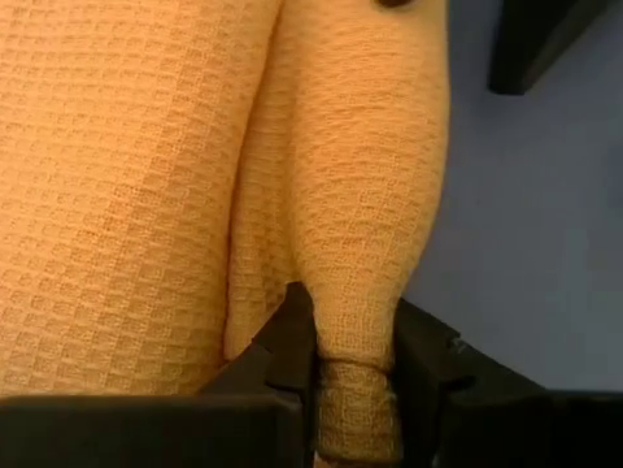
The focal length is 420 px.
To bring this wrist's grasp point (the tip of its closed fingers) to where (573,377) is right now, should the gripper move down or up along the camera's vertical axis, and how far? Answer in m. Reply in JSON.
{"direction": "down", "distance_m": 0.027}

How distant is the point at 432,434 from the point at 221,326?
62 millimetres

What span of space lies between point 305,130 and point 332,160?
12 mm

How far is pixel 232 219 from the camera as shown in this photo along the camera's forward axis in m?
0.11

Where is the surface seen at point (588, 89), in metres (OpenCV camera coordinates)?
(0.101, -0.053, 0.156)

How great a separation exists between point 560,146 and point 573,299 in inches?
2.10

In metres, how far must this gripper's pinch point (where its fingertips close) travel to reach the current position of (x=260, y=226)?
0.03

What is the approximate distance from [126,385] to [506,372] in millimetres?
78

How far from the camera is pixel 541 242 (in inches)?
5.60

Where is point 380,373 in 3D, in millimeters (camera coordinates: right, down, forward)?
(13, 27, 82)

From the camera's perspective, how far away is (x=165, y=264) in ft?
0.32

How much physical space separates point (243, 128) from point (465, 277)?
0.08 metres

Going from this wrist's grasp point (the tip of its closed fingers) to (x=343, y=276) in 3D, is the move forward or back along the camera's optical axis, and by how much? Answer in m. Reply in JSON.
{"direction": "back", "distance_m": 0.024}

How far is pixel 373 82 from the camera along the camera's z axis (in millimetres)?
98

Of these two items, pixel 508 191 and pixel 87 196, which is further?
pixel 508 191

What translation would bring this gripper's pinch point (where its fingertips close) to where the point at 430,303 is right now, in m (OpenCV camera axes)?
(0.029, 0.001, 0.020)

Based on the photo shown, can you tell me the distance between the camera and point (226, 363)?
4.27 inches

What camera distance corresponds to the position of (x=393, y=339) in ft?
0.26

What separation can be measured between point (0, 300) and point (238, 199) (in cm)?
6.0

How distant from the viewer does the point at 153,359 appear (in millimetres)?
95

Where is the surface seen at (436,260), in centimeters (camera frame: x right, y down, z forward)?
(3.9, 0.8, 13.2)

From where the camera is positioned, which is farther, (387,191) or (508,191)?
(508,191)

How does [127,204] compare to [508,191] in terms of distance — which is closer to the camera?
[127,204]

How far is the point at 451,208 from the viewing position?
0.14 m

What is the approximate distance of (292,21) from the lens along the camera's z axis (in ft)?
0.37
